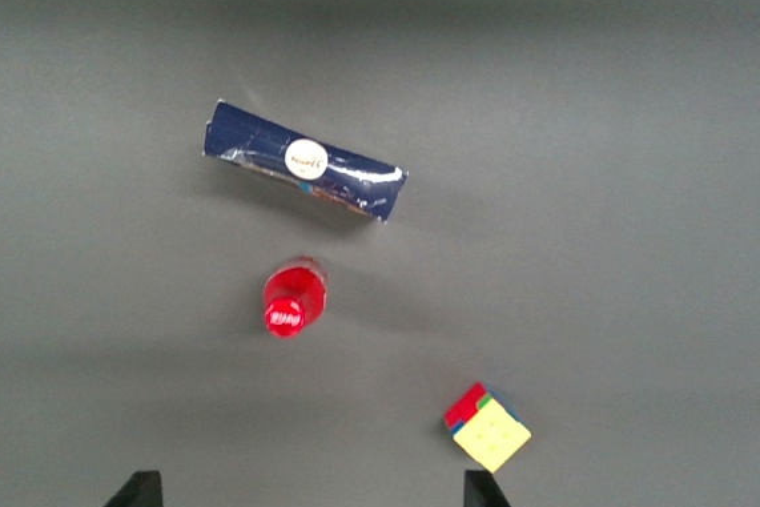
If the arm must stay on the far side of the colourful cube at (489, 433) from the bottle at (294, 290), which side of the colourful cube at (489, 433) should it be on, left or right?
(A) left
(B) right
B
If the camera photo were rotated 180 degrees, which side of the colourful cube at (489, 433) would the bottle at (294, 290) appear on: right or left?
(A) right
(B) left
A
